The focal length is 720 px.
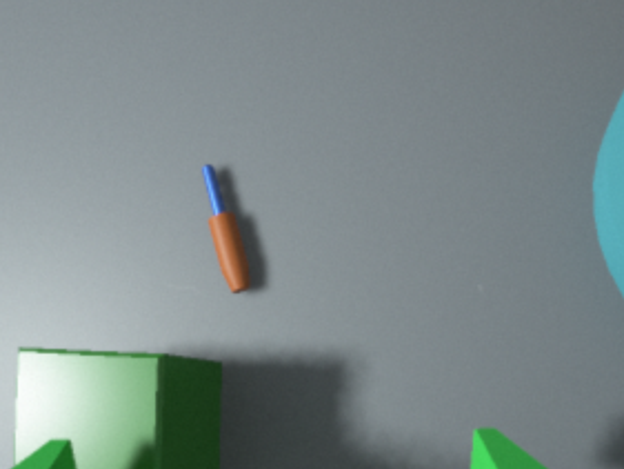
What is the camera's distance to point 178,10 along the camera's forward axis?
25.2 cm

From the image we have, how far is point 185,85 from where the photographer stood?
0.801 feet

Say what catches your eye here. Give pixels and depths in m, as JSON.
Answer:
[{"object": "plug", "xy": [227, 236], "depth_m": 0.219}, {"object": "cube", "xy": [127, 430], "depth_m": 0.174}]

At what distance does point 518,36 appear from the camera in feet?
0.725

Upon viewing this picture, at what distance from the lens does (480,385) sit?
201 mm

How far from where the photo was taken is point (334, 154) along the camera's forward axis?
22.6 centimetres

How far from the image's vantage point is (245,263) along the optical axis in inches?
8.61
